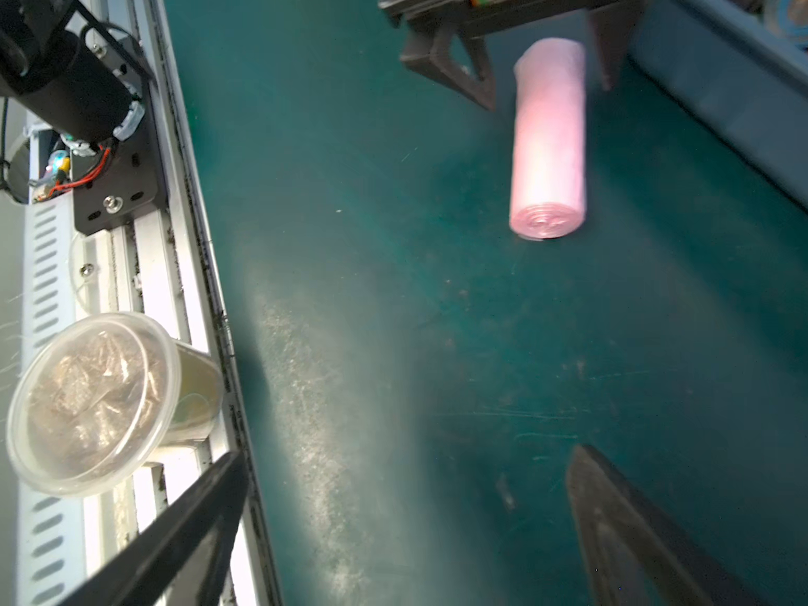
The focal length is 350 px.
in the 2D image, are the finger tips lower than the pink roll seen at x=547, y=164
yes
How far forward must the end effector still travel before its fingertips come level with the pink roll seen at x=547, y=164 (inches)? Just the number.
6.3
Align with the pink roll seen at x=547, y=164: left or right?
right
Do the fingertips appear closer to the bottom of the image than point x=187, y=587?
no
